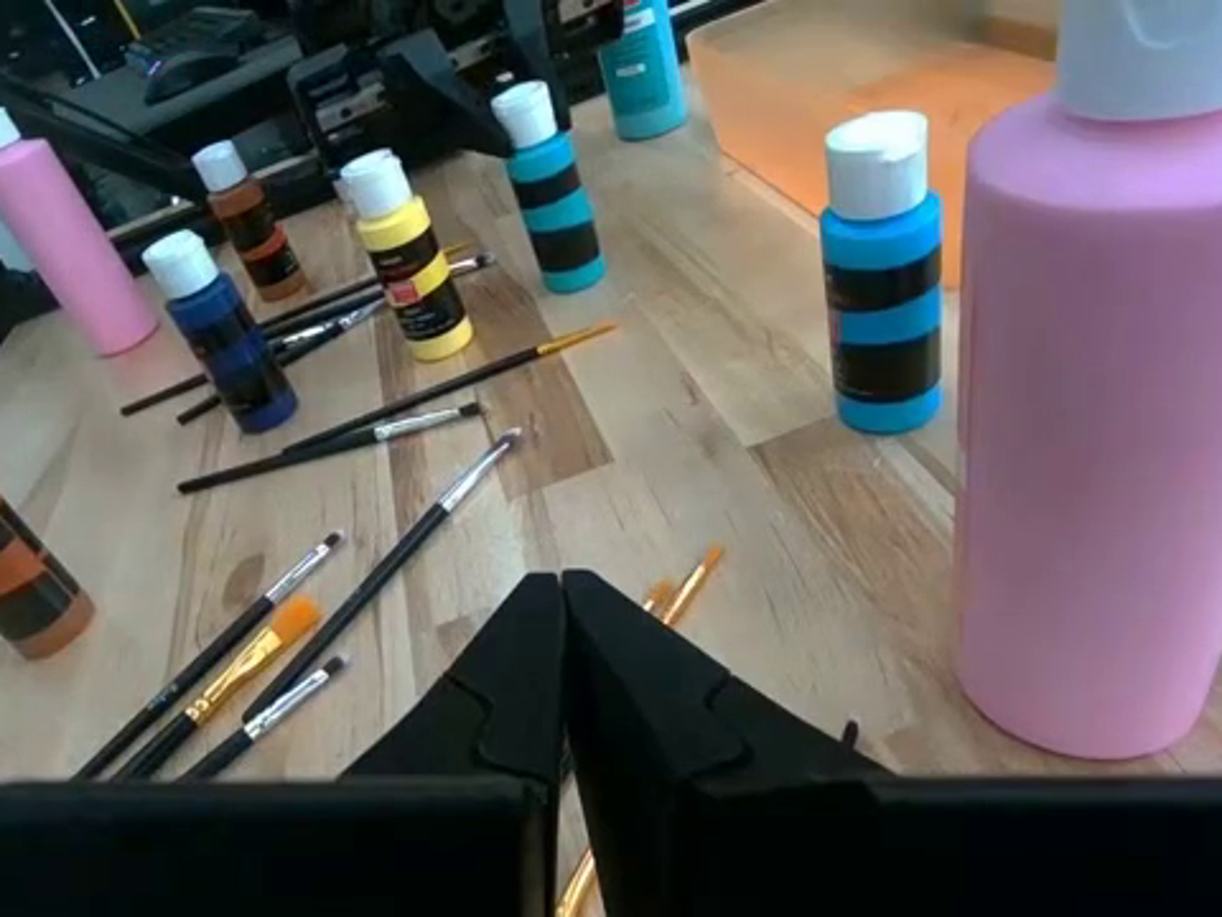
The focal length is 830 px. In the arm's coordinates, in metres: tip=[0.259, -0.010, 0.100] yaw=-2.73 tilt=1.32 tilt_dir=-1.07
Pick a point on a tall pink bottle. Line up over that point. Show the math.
Tall pink bottle: at (1113, 383)
Going straight down, the gripper lands: below the picture
Offset right in the picture ~ 0.086 m
Offset up in the picture ~ 0.033 m
Picture right, in the arm's axes = (cos(yaw), sin(yaw)) = (cos(-2.73), sin(-2.73)) = (-0.916, -0.400)
Picture up, in the arm's axes = (-sin(yaw), cos(yaw)) = (0.400, -0.916)
Move = offset right * picture right + offset up * picture up = 0.086 * (-0.916, -0.400) + 0.033 * (0.400, -0.916) = (-0.066, -0.065) m
New position = tip + move = (0.259, -0.010) + (-0.066, -0.065) = (0.193, -0.075) m
Length of the move = sqrt((-0.066)**2 + (-0.065)**2) = 0.093 m
Lined up before moving (within 0.02 m)? 0.093 >= 0.02, so no
